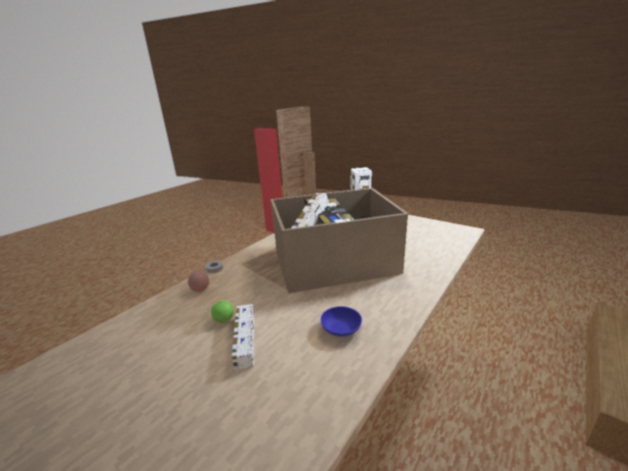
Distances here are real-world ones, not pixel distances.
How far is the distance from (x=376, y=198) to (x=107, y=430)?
3.367 feet

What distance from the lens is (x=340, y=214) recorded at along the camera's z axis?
1.141 metres

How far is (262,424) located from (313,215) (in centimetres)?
63.0

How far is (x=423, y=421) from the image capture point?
1.596 meters

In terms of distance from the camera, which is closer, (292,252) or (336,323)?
(336,323)

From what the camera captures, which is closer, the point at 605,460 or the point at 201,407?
the point at 201,407

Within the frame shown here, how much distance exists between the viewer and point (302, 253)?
1.009 meters

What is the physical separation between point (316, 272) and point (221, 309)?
30.9 centimetres

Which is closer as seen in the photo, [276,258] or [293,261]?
[293,261]

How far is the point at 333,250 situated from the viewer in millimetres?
1029

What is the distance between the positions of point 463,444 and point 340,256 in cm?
114.3

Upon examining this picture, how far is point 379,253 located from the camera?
1073mm

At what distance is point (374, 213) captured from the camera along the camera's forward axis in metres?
1.294

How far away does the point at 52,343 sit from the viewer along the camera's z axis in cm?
221.3

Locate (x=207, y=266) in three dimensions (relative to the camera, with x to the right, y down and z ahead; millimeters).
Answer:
(-387, 112, 1200)

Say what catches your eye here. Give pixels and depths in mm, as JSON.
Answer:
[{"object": "bowl", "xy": [340, 321], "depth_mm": 915}, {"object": "ball", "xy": [198, 281], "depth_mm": 1051}, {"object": "box", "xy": [243, 338], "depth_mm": 821}]

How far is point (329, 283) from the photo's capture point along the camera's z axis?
1075 mm

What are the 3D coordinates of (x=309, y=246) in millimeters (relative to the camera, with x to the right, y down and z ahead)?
(-13, 34, 1005)
